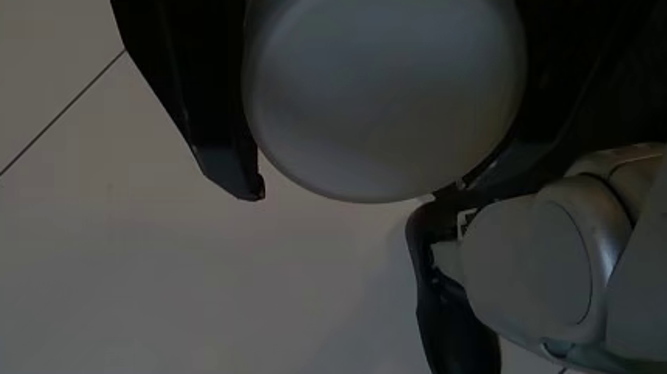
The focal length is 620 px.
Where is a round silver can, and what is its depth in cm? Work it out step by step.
Pixel: (383, 44)
Endpoints: (245, 46), (525, 46)
Apparent size = 525 − 245 = 280 px
True size ≈ 3.5 cm
Distance = focal length × true size / apparent size = 620 × 3.5 / 280 = 7.8 cm
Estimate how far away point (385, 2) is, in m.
0.071
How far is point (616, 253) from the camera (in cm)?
23.7
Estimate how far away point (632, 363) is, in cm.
27.2
